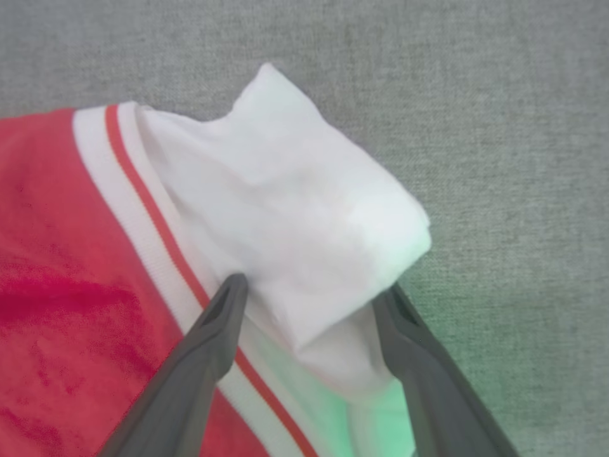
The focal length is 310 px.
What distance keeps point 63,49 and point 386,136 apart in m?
0.126

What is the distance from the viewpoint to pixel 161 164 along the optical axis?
0.324 feet

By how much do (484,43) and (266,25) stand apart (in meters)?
0.076

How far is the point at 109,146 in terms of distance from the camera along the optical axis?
9.8cm

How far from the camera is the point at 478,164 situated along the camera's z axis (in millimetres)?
103

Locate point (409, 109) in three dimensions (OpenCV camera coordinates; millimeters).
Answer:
(36, -40, 107)

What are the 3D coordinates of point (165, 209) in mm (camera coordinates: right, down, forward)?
(-43, -6, 97)

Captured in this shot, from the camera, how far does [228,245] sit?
0.318ft

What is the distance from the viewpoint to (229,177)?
0.096m

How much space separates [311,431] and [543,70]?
0.141 meters

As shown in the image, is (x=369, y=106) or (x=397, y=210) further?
(x=369, y=106)

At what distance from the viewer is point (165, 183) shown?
0.324 ft

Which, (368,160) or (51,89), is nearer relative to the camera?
(368,160)

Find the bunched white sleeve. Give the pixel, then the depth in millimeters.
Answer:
(278, 191), 94 millimeters

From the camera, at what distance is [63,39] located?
0.382 ft

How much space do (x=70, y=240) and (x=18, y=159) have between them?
33 mm

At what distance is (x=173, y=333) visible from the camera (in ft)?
0.319
